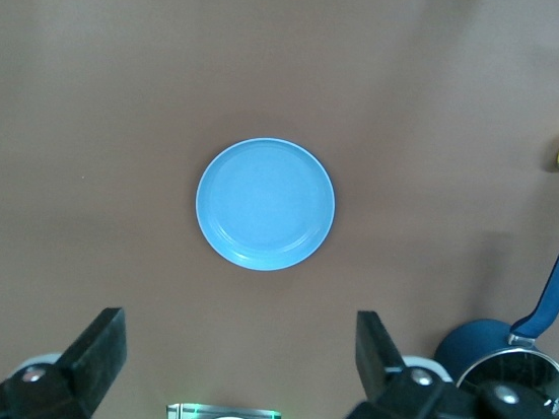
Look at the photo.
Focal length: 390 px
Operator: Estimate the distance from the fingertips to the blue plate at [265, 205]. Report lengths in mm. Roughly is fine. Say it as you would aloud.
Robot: Four hundred nineteen millimetres
